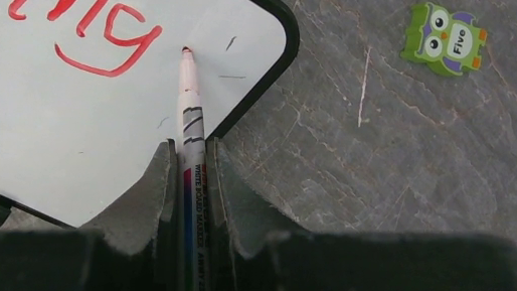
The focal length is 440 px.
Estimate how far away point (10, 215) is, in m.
0.30
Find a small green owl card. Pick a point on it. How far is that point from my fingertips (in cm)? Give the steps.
Where the fingertips would meet: at (195, 151), depth ≈ 15.0 cm
Small green owl card: at (446, 40), depth ≈ 36.7 cm
Ahead = object depth - fingertip depth = 36.7 - 15.0 = 21.7 cm
Right of the fingertips ≈ 21.1 cm
Down from the fingertips ≈ -6.9 cm
Total distance = √(ahead² + right² + down²) = √(21.7² + 21.1² + (-6.9)²) = 31.0 cm
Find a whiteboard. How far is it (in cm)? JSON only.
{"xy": [19, 98], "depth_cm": 22.3}
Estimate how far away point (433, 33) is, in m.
0.36
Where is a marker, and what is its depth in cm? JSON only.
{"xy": [194, 178], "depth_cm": 10.4}
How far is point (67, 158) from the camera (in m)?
0.25
